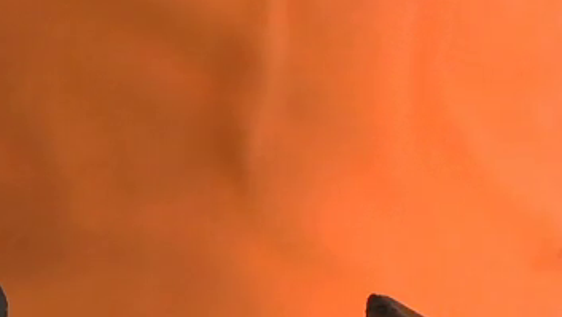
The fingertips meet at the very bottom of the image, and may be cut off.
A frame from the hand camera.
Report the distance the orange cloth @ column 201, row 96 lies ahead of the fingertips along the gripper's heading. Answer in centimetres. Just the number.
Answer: 8.6
